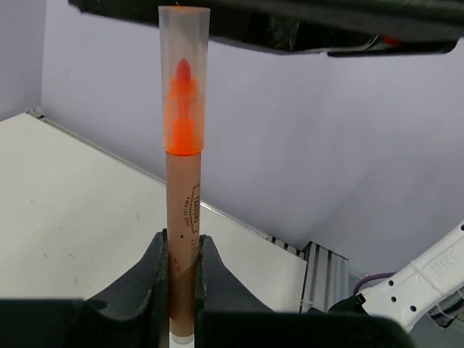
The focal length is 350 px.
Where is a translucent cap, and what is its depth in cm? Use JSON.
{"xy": [183, 25], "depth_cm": 8.4}
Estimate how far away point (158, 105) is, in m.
0.722
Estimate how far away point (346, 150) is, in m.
0.639
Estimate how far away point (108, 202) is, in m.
0.648
